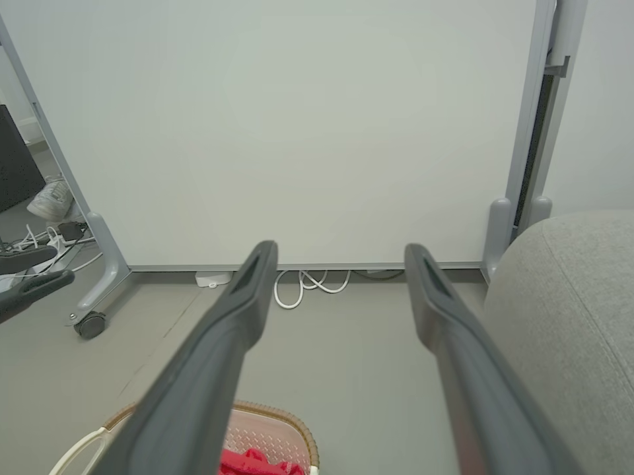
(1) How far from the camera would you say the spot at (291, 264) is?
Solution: Around 830 mm.
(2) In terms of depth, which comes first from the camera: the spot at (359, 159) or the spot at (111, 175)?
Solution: The spot at (359, 159).
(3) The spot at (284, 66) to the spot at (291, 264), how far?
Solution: Around 452 mm.
